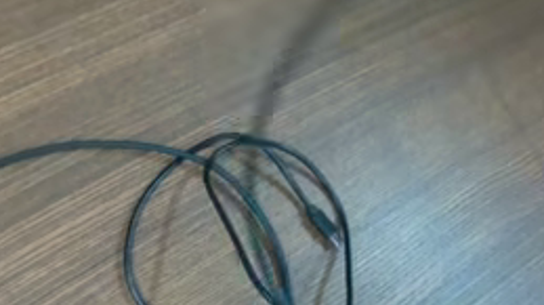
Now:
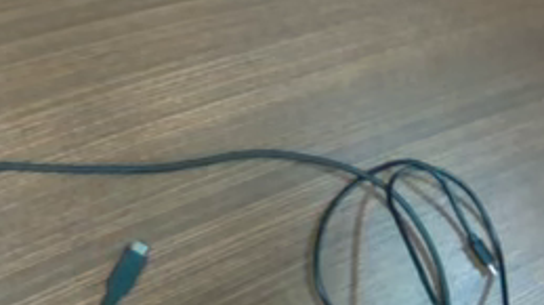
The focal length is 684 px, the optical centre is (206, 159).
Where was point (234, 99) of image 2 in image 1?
[23, 91]
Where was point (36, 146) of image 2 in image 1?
out of view
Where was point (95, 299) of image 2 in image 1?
out of view
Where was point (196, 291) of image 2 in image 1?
out of view
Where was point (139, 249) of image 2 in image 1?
out of view
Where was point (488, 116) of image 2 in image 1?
[325, 65]
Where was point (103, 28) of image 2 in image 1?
out of view
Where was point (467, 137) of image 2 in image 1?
[301, 92]
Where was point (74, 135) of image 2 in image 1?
out of view
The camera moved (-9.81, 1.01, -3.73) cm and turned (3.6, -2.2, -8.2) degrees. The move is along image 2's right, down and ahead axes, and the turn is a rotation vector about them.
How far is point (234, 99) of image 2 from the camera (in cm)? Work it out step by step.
In image 1: (23, 91)
Lens distortion: small
Corrected for the turn = (23, 91) rotated by (-3.6, 2.2, 8.2) degrees = (60, 111)
Shift in x = 60 − 234 = -174 px
Pixels from centre = 60 − 206 = -146 px
Depth = (focal length × move right − pixels from centre × move ahead) ÷ shift = (684 × (-9.81) − (-146) × (-3.73)) ÷ (-174) = (-6710.04 − 544.58) ÷ (-174) = -7254.62 ÷ (-174) = 41.7 cm
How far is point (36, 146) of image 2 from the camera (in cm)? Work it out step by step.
In image 1: out of view, so can't triangulate
Depth by eye ≈ 36.8 cm
